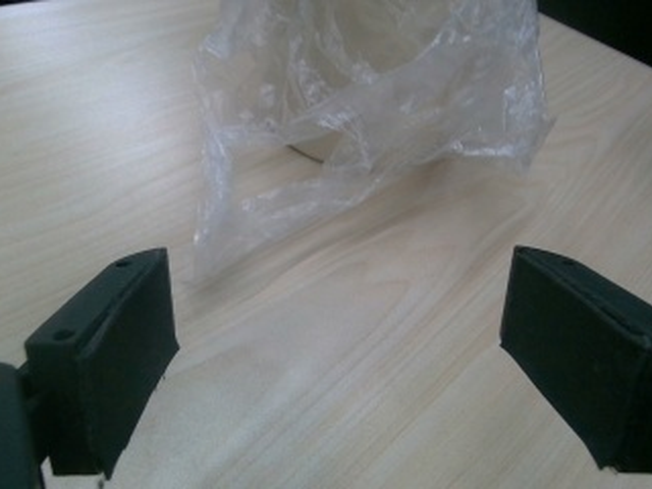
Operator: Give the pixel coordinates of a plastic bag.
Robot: <363, 113>
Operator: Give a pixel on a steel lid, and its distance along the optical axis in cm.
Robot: Not in frame
